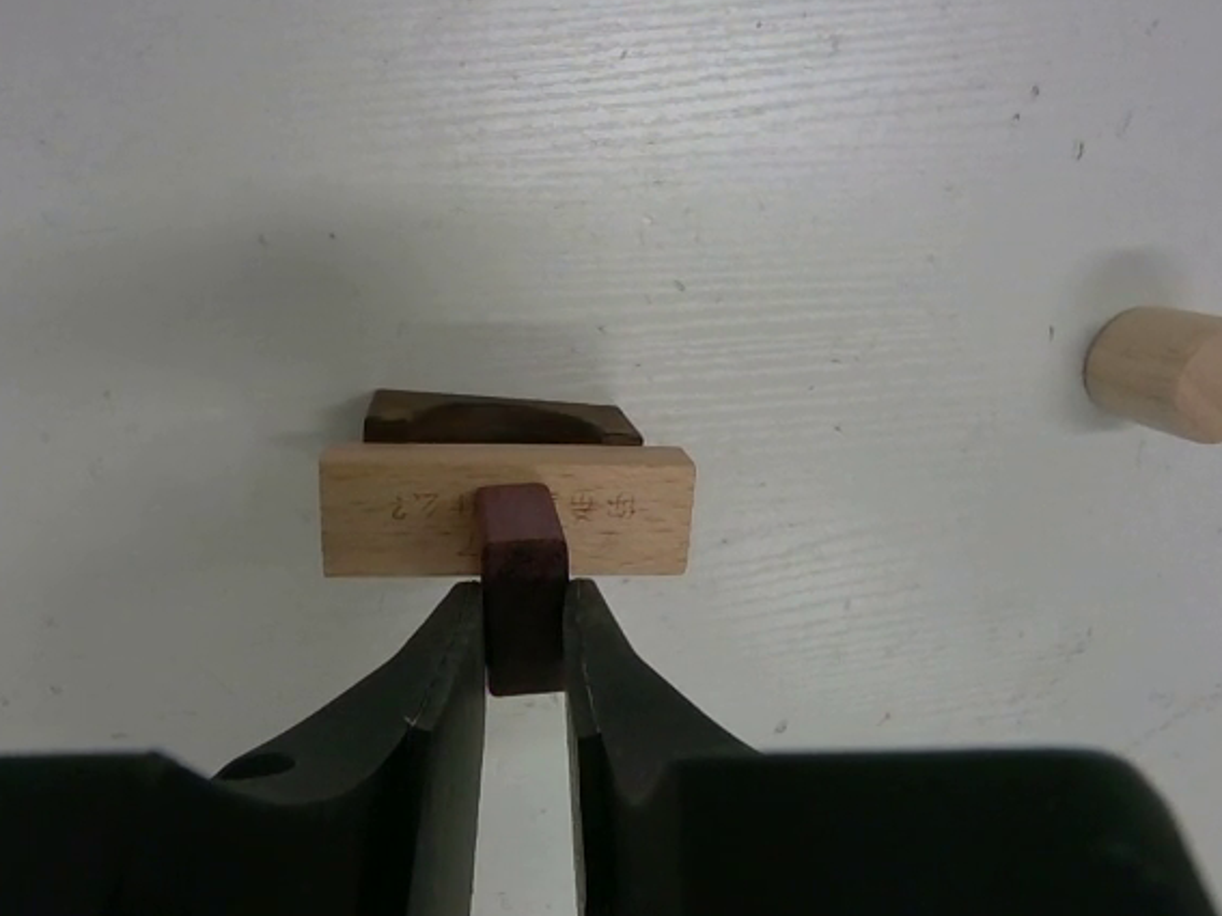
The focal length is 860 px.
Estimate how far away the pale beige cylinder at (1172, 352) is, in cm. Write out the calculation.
True size ≈ 2.9 cm
Opposite edges: (1158, 428), (1180, 311)
Size in the image = √((1180 - 1158)² + (428 - 311)²) = 119 px
Depth = focal length · true size / size in the image = 860 · 2.9 / 119 = 21.0 cm
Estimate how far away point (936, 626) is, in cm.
24.3
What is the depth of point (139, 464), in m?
0.202
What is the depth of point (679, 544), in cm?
17.7
